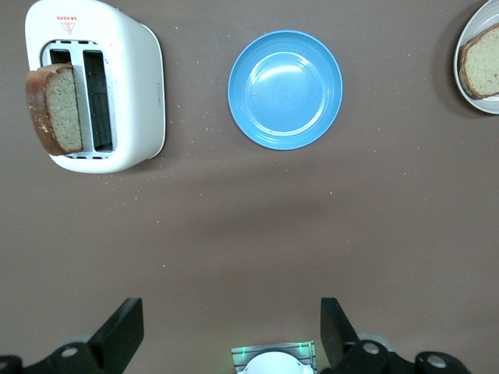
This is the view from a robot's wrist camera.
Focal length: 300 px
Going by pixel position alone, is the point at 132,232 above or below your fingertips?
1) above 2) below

1

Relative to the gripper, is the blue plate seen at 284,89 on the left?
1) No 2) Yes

1

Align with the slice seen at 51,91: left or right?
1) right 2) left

2

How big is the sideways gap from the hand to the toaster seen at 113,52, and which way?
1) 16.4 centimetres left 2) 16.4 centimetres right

1

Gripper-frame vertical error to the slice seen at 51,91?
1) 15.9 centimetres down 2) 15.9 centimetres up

2

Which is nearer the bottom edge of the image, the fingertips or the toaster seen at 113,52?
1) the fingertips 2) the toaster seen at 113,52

1

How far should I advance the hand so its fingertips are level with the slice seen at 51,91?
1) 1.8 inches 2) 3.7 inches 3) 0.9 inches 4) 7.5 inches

4

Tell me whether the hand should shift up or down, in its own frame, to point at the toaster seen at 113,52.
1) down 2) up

2

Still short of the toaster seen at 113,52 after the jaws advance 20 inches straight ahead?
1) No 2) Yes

1

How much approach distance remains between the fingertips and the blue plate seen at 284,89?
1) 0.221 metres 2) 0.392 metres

2

